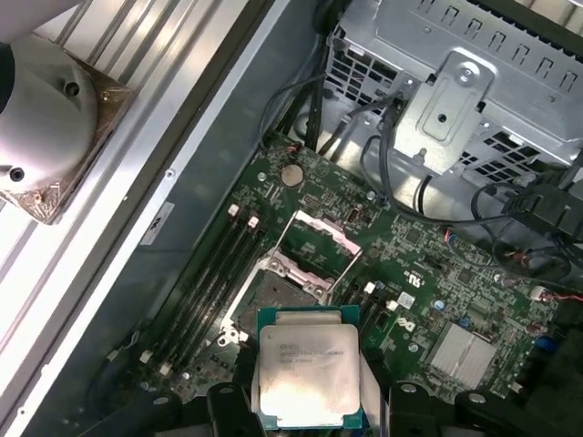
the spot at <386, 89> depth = 11.4 inches.
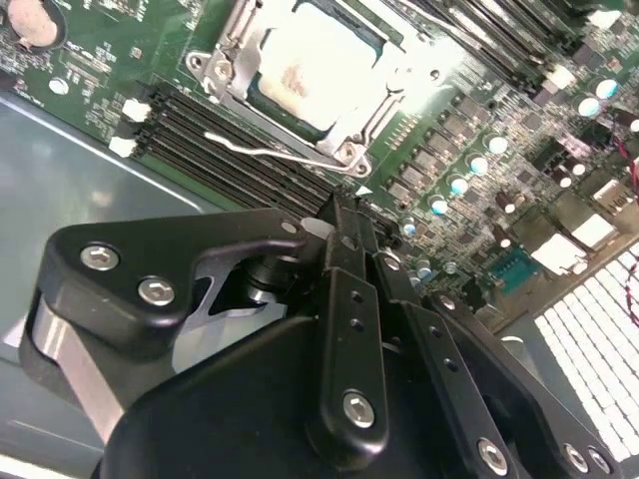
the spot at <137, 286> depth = 2.7 inches.
